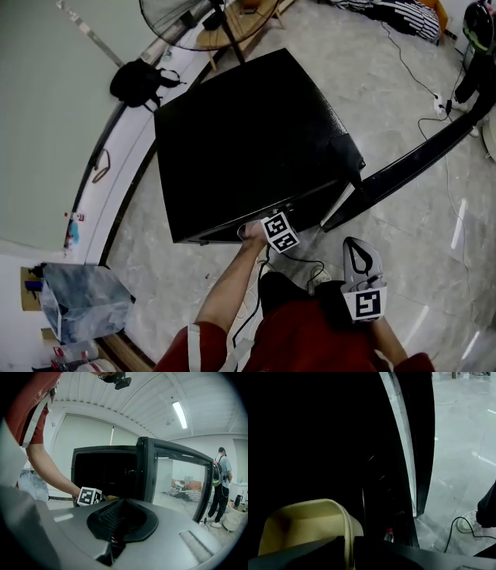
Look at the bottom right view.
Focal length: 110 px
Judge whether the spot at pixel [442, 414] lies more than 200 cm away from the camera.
No

